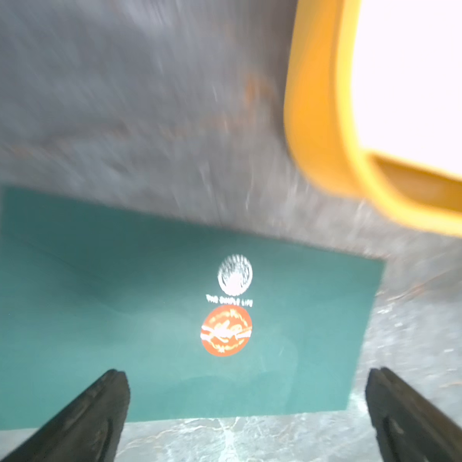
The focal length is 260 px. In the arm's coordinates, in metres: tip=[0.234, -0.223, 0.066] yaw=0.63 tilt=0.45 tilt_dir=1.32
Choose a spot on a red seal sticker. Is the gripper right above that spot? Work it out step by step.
Red seal sticker: pixel (226, 326)
Where the gripper would land: (211, 306)
Offset right in the picture ≈ 0.009 m
Offset up in the picture ≈ -0.014 m
Picture right, in the arm's axes = (cos(yaw), sin(yaw)) = (cos(0.63), sin(0.63)) = (0.808, 0.589)
Picture up, in the arm's axes = (-sin(yaw), cos(yaw)) = (-0.589, 0.808)
Move = offset right · picture right + offset up · picture up = 0.009 · (0.808, 0.589) + (-0.014) · (-0.589, 0.808) = (0.016, -0.006) m
New position = tip + move = (0.234, -0.223) + (0.016, -0.006) = (0.250, -0.229) m
Distance to move = √(0.016² + (-0.006)²) = 0.017 m
Lined up (within 0.02 m)? 0.017 < 0.02, so yes
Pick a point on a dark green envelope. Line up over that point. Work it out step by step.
Dark green envelope: pixel (103, 276)
Where the gripper would land: (211, 306)
Offset right in the picture ≈ -0.054 m
Offset up in the picture ≈ 0.023 m
Picture right, in the arm's axes = (cos(yaw), sin(yaw)) = (cos(0.63), sin(0.63)) = (0.808, 0.589)
Picture up, in the arm's axes = (-sin(yaw), cos(yaw)) = (-0.589, 0.808)
Move = offset right · picture right + offset up · picture up = -0.054 · (0.808, 0.589) + 0.023 · (-0.589, 0.808) = (-0.057, -0.013) m
New position = tip + move = (0.234, -0.223) + (-0.057, -0.013) = (0.177, -0.236) m
Distance to move = √((-0.057)² + (-0.013)²) = 0.058 m
Lined up before moving (within 0.02 m)? 0.058 ≥ 0.02, so no
